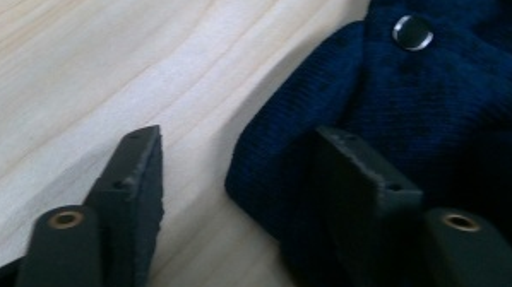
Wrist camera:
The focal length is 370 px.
> Calculate the distance from the knit at column 442, row 99 to the metal snap at column 413, row 31. Report lengths in cm.
Roughly 2.5 cm in a straight line.
> I'm about to grab the metal snap. How wide is it in cm?
1.2 cm wide.
> Depth estimate for the metal snap, please. Report lengths in cm.
Around 10.6 cm.
